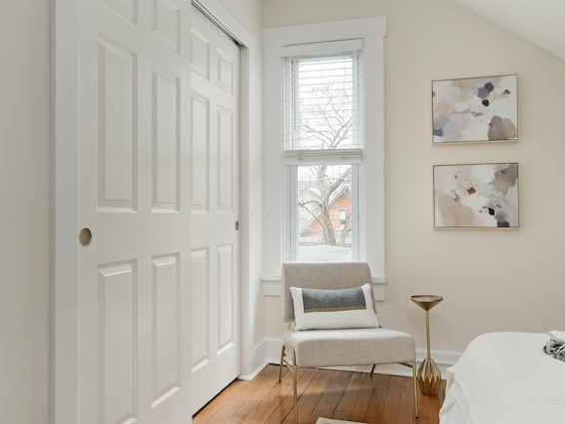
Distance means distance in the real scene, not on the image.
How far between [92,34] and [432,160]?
2253 millimetres

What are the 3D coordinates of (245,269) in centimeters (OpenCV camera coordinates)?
(-25, 39, 310)

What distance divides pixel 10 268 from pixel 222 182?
163 cm

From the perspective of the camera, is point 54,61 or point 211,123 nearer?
point 54,61

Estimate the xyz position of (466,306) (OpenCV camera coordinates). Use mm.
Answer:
(1236, 635, 3023)

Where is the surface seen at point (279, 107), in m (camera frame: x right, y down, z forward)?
(-0.02, -0.77, 3.38)

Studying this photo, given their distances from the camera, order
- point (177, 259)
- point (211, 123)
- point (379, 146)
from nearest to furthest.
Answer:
point (177, 259)
point (211, 123)
point (379, 146)

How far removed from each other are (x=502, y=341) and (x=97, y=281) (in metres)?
1.56

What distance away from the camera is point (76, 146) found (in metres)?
1.52

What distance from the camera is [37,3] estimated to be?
138 cm

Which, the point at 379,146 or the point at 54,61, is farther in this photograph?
the point at 379,146

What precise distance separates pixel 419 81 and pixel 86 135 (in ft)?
7.58

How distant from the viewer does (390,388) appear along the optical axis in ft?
9.32

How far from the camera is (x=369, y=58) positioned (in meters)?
3.19

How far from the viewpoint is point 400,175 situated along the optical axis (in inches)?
124

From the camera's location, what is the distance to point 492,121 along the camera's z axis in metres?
2.94

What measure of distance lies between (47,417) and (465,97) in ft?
9.40

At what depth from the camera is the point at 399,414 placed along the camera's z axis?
246cm

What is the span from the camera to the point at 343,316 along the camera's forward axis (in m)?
2.82

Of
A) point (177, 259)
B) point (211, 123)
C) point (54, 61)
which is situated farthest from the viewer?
point (211, 123)

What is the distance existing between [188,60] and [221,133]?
0.62 metres

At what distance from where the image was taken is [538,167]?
2.90 m
